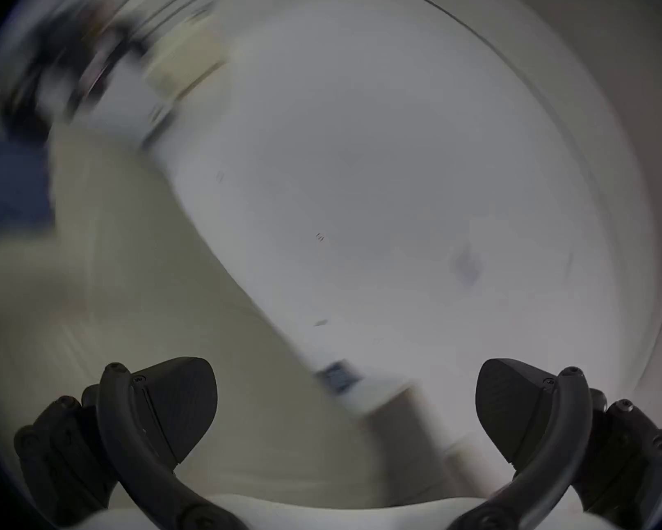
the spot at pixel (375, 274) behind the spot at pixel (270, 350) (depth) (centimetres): 15.3
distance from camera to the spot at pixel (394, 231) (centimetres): 116.1
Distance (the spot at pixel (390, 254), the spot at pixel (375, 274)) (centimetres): 13.0
